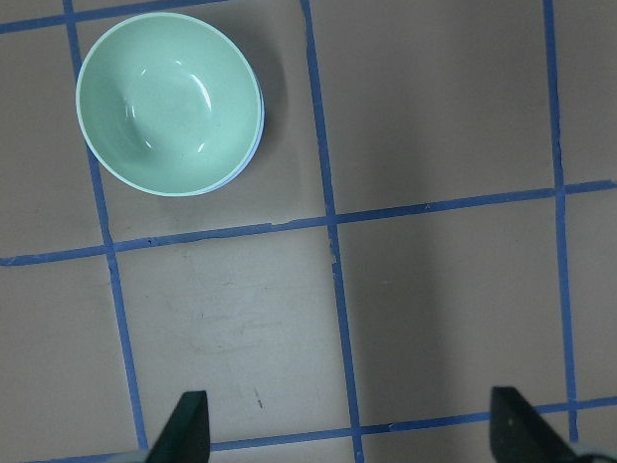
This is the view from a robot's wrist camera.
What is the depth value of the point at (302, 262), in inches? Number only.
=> 19.8
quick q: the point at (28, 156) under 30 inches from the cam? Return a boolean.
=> True
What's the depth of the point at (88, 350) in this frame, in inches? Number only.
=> 20.6
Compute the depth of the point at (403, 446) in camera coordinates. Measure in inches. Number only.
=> 21.0
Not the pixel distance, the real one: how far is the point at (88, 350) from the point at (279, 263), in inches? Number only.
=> 9.3
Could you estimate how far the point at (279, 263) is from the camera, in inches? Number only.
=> 19.8
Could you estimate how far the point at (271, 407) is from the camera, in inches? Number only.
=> 20.7
